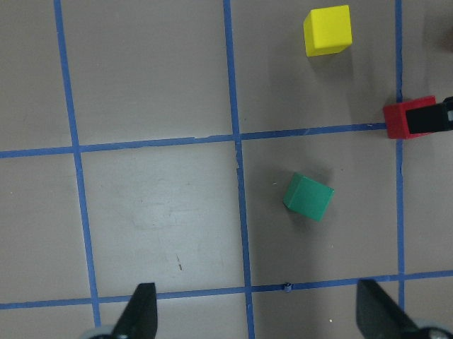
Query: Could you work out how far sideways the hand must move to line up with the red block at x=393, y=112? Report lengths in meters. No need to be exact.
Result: Should be 0.22 m to the right.
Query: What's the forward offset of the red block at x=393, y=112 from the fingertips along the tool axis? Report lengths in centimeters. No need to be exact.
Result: About 31 cm.
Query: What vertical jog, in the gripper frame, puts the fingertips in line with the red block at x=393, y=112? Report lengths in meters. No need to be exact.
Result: It's 0.11 m up.
